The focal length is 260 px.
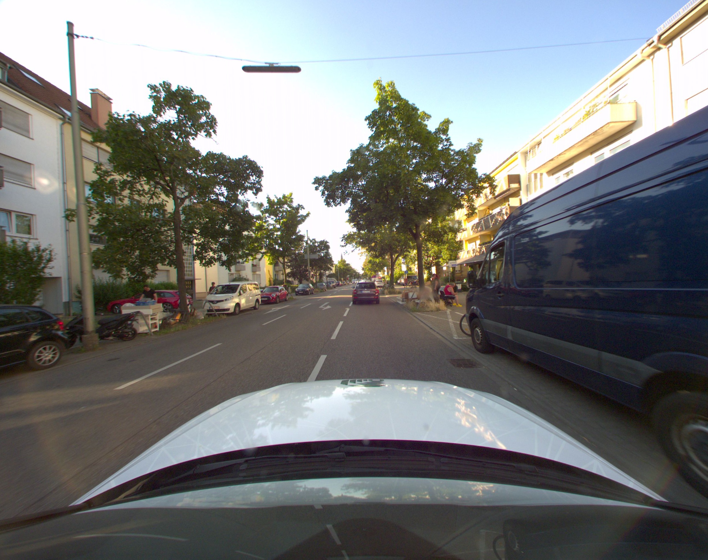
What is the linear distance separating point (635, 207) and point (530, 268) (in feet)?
4.83

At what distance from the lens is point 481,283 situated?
5090mm

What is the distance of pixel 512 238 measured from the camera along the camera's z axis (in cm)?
400

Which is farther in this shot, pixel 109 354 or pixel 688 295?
pixel 109 354

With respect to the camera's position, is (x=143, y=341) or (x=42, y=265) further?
(x=42, y=265)

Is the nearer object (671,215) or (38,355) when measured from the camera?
(671,215)

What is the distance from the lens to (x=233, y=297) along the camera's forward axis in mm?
14250

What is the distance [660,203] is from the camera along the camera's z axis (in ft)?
6.40

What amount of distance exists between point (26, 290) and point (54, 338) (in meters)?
4.43

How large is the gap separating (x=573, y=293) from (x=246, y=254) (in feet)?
86.1

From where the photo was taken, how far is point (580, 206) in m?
2.69

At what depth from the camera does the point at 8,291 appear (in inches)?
319

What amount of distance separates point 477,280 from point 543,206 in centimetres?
207

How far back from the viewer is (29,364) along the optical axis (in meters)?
5.53

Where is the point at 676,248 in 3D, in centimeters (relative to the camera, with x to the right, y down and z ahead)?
(222, -20, 185)

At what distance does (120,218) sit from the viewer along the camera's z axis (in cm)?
948

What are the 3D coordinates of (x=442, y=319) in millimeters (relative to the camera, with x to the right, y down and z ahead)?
(3033, 1457, 9578)

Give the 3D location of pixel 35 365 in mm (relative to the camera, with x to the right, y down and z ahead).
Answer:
(-7407, 1959, 6070)

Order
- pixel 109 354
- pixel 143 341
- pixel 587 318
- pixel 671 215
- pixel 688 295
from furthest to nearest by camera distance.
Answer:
pixel 143 341, pixel 109 354, pixel 587 318, pixel 671 215, pixel 688 295

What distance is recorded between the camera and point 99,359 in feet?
21.4

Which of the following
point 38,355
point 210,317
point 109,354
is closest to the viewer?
point 38,355

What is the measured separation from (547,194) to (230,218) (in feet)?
40.8

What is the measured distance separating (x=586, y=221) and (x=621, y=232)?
1.27 ft
